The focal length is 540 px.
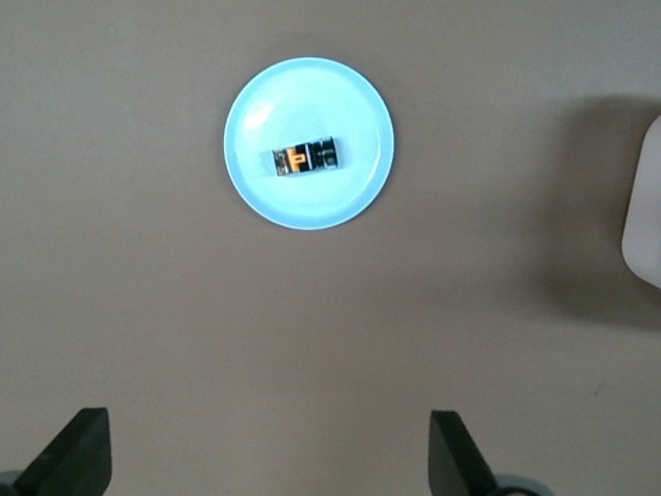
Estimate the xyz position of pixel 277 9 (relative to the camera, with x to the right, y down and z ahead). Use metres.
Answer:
(-0.057, -0.259, 0.578)

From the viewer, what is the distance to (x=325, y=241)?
2.052 ft

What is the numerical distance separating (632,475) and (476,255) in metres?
0.339

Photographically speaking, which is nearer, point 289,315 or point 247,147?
point 247,147

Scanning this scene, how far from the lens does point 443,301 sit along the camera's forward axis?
0.640 m

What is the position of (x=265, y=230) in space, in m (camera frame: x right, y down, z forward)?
(-0.075, -0.020, 0.622)

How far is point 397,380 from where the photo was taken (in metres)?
0.657

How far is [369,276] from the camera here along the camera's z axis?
0.633m

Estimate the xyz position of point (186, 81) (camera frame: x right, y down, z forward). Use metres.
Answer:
(-0.160, -0.185, 0.591)

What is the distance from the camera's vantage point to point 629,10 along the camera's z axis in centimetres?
58.2

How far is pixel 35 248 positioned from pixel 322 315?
34.9 cm

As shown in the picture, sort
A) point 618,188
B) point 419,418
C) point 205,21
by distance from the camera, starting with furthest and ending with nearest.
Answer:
point 419,418 > point 618,188 > point 205,21

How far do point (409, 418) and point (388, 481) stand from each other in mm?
88

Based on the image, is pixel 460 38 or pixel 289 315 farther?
pixel 289 315

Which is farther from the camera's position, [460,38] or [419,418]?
[419,418]

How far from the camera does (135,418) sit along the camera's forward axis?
0.664 m

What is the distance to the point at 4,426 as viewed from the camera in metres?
0.664

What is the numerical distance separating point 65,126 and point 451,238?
0.458 m

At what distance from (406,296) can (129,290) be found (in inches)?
12.86

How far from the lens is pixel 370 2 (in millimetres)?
578

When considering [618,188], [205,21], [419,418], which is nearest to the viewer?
[205,21]

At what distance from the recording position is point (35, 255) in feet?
2.050

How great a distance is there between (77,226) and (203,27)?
0.270m
